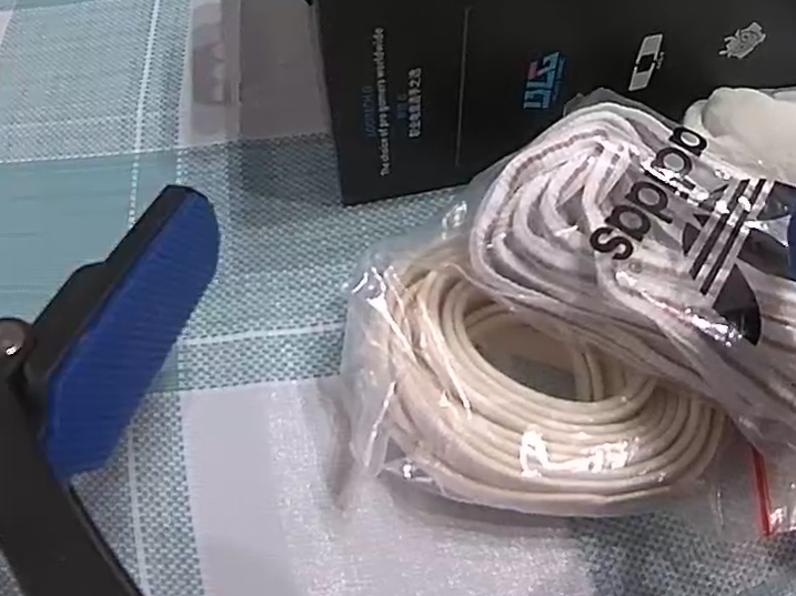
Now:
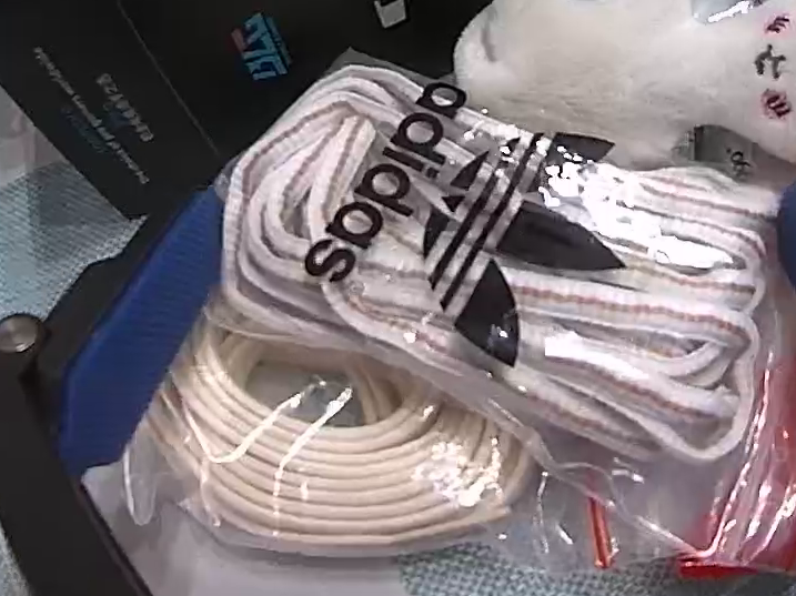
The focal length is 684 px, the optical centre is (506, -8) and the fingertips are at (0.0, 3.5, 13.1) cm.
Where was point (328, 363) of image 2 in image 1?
[547, 350]
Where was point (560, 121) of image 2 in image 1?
[777, 173]
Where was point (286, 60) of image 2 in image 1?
[553, 96]
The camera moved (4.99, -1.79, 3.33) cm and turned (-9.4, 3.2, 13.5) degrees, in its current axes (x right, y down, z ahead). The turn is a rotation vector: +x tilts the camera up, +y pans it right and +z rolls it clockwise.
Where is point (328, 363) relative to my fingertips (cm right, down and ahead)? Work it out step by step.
Same point in image 1: (547, 350)
Lens distortion: too large to triangulate
Depth by eye ≈ 10.3 cm
Right of the camera ≈ -3.1 cm
Down from the camera ≈ 6.4 cm
From the fingertips = (right, down, depth) − fingertips = (-3.1, 6.4, 10.3) − (0.0, 3.5, 13.1) = (-3.1, 2.9, -2.8) cm
Would the fingertips close on that exact spot? no
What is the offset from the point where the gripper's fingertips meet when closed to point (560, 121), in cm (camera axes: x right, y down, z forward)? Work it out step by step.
Same point in image 1: (777, 173)
Lens distortion: too large to triangulate
Depth by eye ≈ 12.2 cm
Right of the camera = (x − centre x) × depth ÷ focal length = (560 − 506) × 12.2 ÷ 684 = 1.0 cm
Down from the camera = (y − centre y) × depth ÷ focal length = (121 − (-8)) × 12.2 ÷ 684 = 2.3 cm
From the fingertips = (right, down, depth) − fingertips = (1.0, 2.3, 12.2) − (0.0, 3.5, 13.1) = (1.0, -1.2, -0.9) cm
Would the fingertips close on that exact spot? maybe
